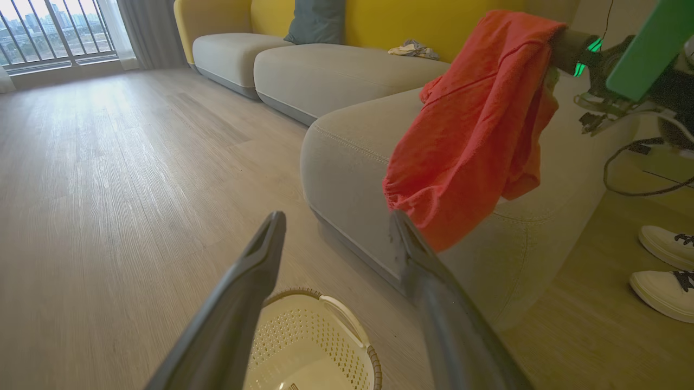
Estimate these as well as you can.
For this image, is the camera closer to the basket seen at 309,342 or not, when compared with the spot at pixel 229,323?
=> No.
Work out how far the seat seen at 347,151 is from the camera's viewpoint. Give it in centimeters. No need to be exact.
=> That's 55 centimeters.
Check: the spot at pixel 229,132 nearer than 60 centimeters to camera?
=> No.
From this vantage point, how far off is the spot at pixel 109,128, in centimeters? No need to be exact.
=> The depth is 150 centimeters.
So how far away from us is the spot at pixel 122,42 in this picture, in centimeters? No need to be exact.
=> The depth is 271 centimeters.
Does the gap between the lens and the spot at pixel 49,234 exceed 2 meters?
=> No.
